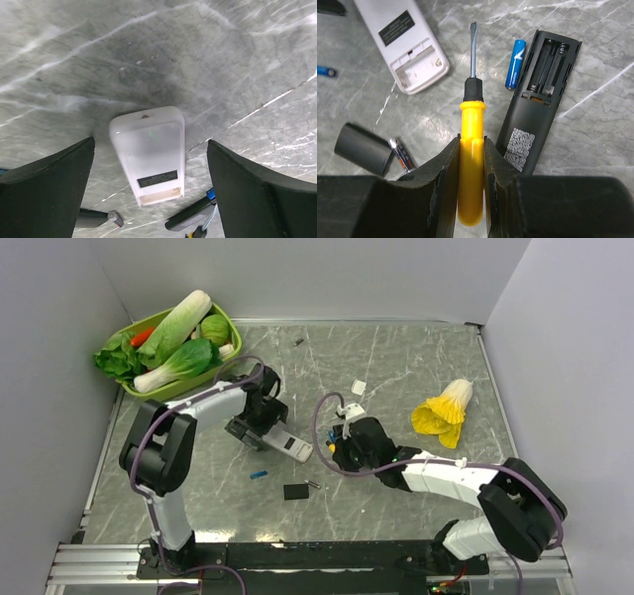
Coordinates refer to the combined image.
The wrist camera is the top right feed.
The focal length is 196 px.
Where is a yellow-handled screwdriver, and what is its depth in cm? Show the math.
Pixel: (471, 149)
Opposite edges: (461, 124), (483, 124)
Size in the image = 483 - 461 = 22 px
Real size ≈ 1.4 cm
Distance from the camera = focal length * real size / size in the image = 196 * 1.4 / 22 = 12.5 cm
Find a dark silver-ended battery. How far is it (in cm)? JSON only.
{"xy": [402, 156], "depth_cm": 19.8}
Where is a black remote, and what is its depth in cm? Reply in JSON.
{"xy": [540, 99], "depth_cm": 16.8}
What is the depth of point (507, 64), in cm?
18.3
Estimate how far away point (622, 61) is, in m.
0.165
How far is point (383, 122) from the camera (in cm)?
21.1
